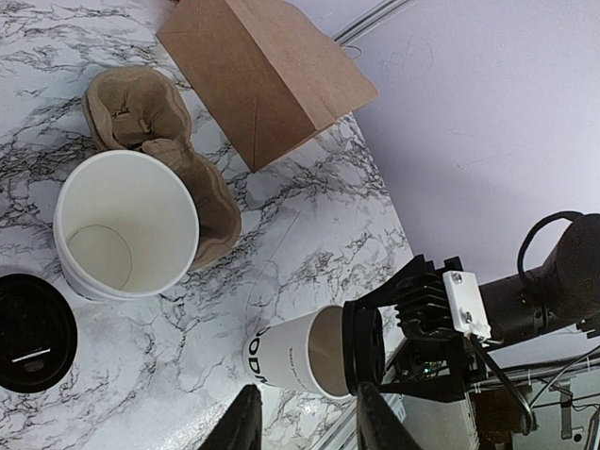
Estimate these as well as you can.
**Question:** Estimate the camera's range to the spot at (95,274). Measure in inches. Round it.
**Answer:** around 9 in

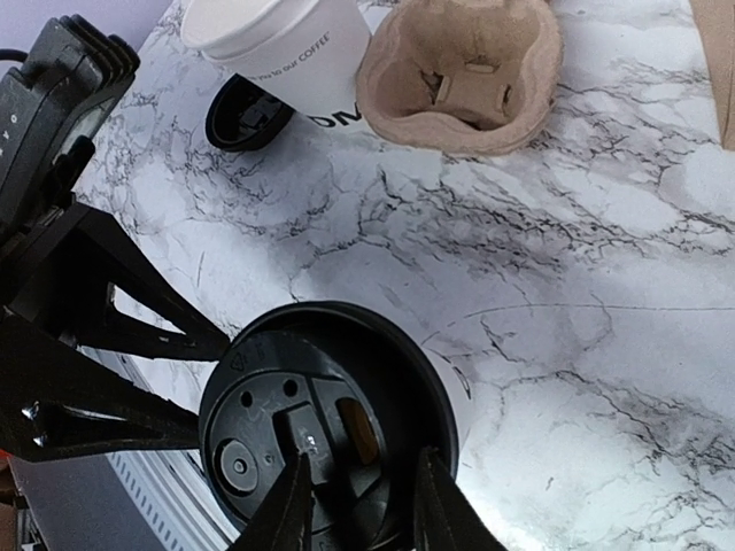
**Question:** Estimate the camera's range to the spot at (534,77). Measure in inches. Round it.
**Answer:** around 6 in

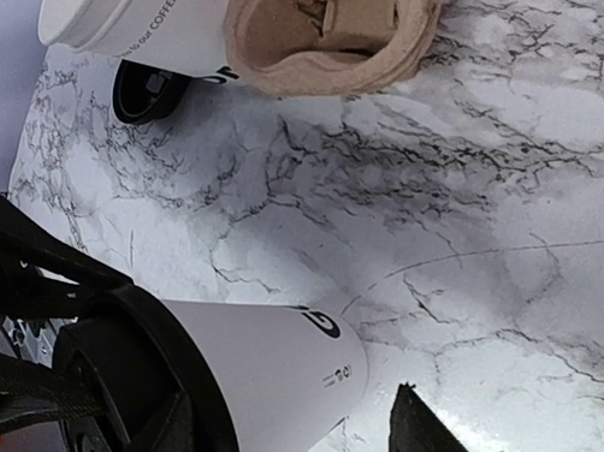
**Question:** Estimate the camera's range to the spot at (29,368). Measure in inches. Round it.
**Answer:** around 4 in

